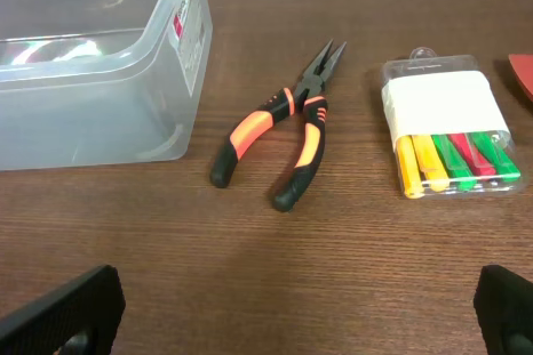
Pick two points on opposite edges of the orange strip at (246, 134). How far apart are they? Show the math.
Actual size ~ 3.5 cm
Endpoints: (234, 147), (268, 111)
Apparent size = sqrt((268 - 234)**2 + (147 - 111)**2) = 50 px
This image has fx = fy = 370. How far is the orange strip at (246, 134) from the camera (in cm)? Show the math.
Distance from the camera = focal length * actual size / apparent size = 370 * 3.5 / 50 = 25.9 cm
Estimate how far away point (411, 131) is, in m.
0.23
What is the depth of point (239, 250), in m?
0.22
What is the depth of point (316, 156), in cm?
23.7
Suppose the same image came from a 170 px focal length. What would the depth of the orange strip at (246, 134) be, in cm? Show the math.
Distance from the camera = focal length * actual size / apparent size = 170 * 3.5 / 50 = 11.9 cm
